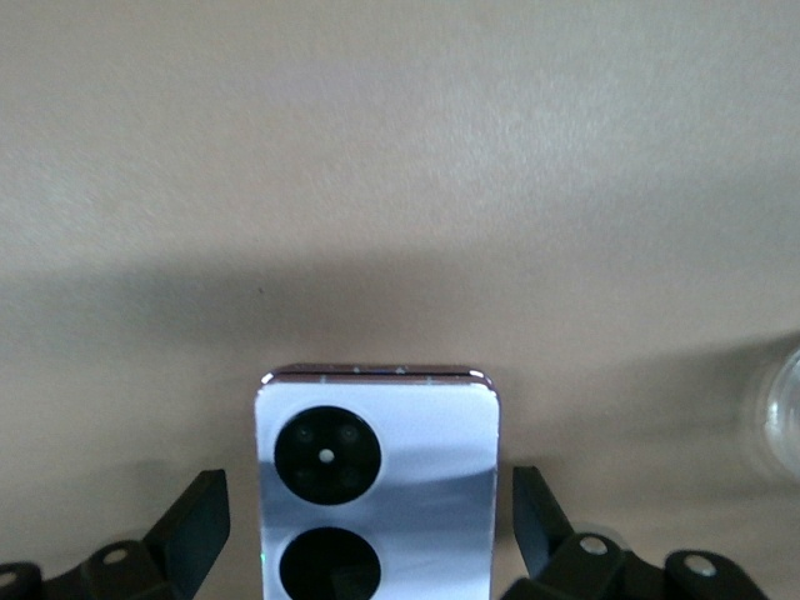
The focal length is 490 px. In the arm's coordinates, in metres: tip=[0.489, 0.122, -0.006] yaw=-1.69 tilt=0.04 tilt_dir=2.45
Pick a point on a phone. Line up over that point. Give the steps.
Phone: at (376, 419)
Where the gripper would land: (371, 478)
Gap right in the picture ≈ 0.004 m
Gap up in the picture ≈ 0.028 m
Picture right, in the arm's axes = (cos(yaw), sin(yaw)) = (cos(-1.69), sin(-1.69)) = (-0.119, -0.993)
Picture up, in the arm's axes = (-sin(yaw), cos(yaw)) = (0.993, -0.119)
Move = gap right × picture right + gap up × picture up = 0.004 × (-0.119, -0.993) + 0.028 × (0.993, -0.119) = (0.027, -0.007) m
Target = tip + move = (0.489, 0.122) + (0.027, -0.007) = (0.516, 0.115) m
Length of the move = √(0.027² + (-0.007)²) = 0.028 m
Lined up before the move (within 0.02 m)? 0.028 ≥ 0.02, so no
